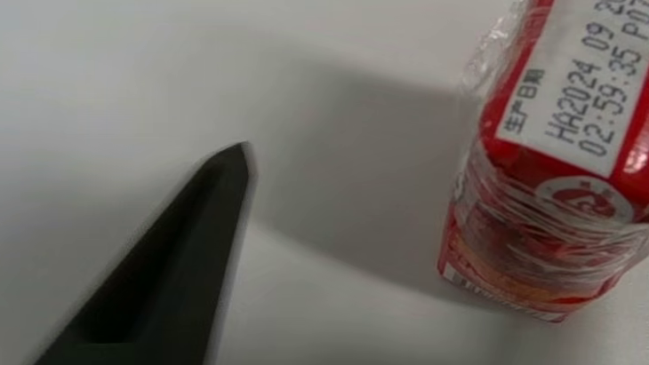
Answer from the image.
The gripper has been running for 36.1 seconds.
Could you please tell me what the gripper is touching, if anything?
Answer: Nothing that can be seen
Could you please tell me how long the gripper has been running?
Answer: 36.1 seconds
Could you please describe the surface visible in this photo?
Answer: A plain, whitish surface
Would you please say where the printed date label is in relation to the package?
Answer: On the red package
What distance is the point at column 94, row 228 from the camera at in cm? Roughly is fine.
Answer: roughly 17 centimetres
Is the point at column 338, row 273 nearer the camera than the point at column 627, row 21, or is it the reverse?
Answer: the point at column 627, row 21
i need the depth for the point at column 572, row 132
I need it in cm. Roughly is fine.
Answer: roughly 7 centimetres
